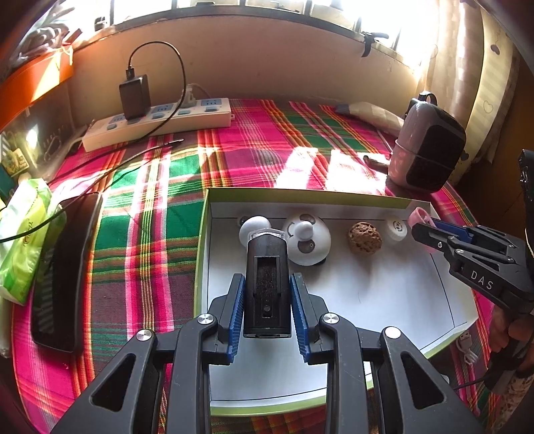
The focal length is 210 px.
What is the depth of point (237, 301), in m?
0.092
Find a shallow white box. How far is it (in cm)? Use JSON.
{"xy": [383, 294], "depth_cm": 14.9}
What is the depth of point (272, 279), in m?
0.110
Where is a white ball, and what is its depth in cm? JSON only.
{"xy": [255, 225], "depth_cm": 14.5}
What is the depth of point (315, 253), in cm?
14.5
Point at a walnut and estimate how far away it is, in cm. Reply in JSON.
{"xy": [364, 237], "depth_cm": 15.2}
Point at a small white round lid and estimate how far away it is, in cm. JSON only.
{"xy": [396, 229], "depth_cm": 17.0}
